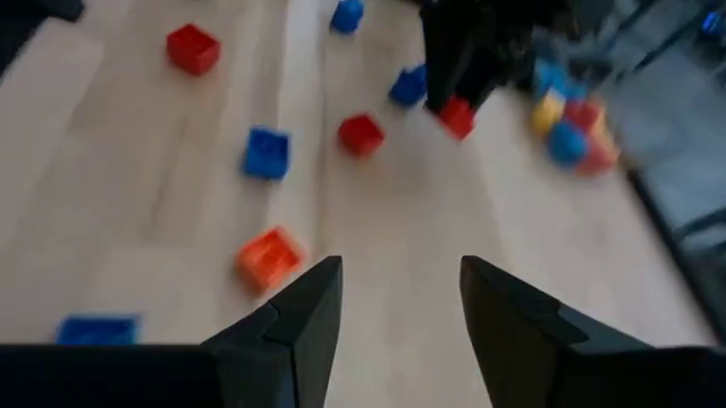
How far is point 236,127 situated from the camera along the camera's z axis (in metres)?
0.31

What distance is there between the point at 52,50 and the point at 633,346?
0.38 metres

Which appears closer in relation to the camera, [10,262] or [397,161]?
[10,262]

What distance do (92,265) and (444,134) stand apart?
0.35 metres

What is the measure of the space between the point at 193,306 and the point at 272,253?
0.06 metres

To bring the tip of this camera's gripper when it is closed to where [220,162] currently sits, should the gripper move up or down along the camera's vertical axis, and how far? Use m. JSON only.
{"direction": "up", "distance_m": 0.052}

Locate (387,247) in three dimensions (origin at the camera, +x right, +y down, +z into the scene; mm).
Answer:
(19, 35, 310)

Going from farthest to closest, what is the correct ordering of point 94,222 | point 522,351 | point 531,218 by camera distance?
point 531,218, point 94,222, point 522,351

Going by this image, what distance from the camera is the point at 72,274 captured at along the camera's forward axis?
20.6 cm

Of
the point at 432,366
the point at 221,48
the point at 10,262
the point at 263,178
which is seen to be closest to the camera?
the point at 10,262

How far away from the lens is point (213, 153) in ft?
0.94

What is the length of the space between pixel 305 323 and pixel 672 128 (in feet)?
12.68

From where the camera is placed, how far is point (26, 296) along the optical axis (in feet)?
0.63

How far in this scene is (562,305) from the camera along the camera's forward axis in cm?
7.4

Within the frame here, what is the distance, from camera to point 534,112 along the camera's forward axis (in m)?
0.53

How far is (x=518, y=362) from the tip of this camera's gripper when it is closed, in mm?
44

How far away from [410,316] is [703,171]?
3.52 metres

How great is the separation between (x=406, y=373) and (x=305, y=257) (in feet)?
0.36

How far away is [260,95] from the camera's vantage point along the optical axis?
0.34m

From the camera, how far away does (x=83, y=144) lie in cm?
24.8

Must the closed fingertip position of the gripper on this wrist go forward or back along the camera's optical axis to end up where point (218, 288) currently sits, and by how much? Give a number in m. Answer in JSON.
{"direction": "forward", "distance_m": 0.127}

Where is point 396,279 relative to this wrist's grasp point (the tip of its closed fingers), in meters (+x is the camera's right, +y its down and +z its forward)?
(0.015, 0.041, 0.188)

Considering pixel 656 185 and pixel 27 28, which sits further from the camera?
pixel 656 185

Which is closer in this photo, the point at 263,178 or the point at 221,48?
the point at 263,178

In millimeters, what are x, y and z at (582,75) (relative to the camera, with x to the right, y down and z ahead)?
(402, -242, 674)

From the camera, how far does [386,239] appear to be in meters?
0.31

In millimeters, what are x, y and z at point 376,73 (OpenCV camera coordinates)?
(13, -159, 438)
